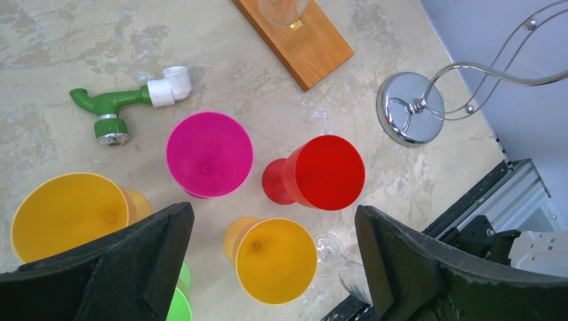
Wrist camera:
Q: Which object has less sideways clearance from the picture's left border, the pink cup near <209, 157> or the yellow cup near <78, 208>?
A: the yellow cup
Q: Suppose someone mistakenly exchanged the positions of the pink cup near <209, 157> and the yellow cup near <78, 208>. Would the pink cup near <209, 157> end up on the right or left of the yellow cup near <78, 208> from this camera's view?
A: left
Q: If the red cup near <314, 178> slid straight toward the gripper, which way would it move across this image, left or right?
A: left
